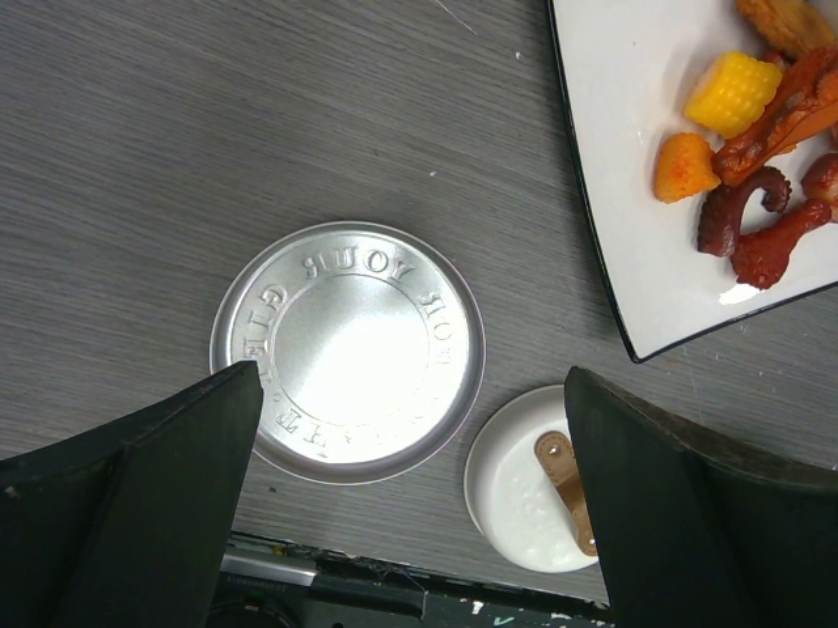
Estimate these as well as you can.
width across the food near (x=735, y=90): 3 cm
